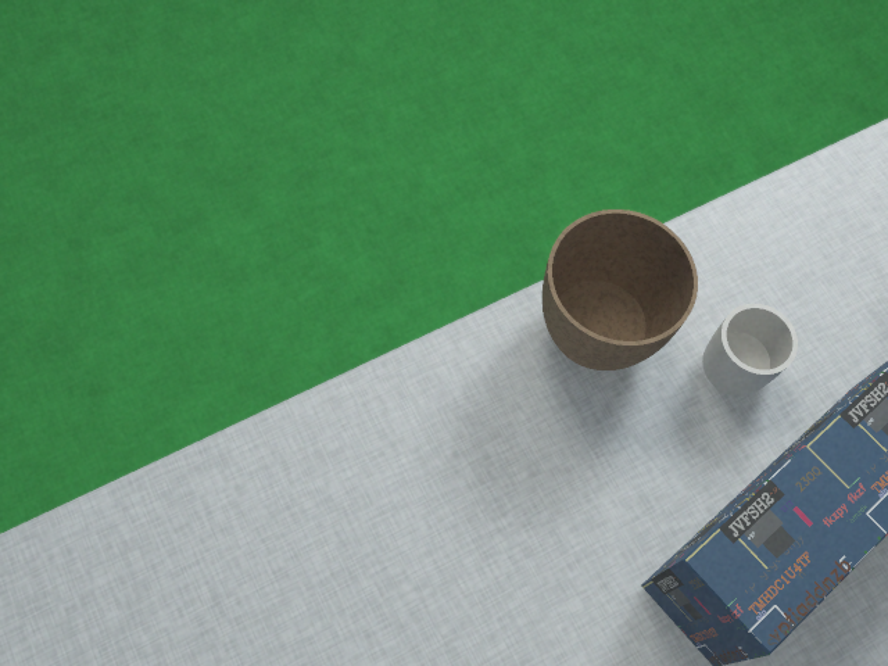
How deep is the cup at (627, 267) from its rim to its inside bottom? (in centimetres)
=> 5.7 cm
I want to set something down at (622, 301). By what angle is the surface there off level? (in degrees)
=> 0°
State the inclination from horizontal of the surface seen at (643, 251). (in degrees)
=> 83°
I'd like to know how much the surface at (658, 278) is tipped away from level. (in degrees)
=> 80°
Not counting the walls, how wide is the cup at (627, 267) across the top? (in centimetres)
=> 6.8 cm
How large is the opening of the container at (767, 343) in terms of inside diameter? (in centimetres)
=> 3.3 cm
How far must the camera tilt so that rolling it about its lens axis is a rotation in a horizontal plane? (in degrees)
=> 23°
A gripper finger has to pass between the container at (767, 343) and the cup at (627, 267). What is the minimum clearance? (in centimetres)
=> 2.2 cm
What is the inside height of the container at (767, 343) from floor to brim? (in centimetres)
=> 2.9 cm
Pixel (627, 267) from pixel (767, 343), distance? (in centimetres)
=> 8.4 cm
